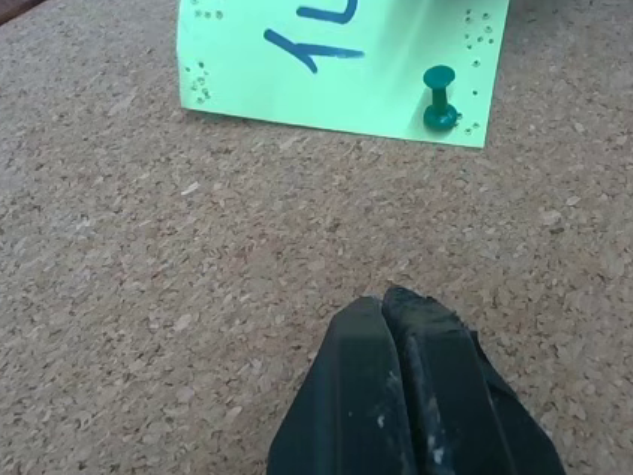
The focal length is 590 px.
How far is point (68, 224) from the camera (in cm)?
12.9
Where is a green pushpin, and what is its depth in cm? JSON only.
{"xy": [442, 117], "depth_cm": 13.7}
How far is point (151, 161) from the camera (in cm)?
13.9
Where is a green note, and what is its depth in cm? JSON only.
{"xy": [317, 9], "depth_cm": 14.0}
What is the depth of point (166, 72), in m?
0.16
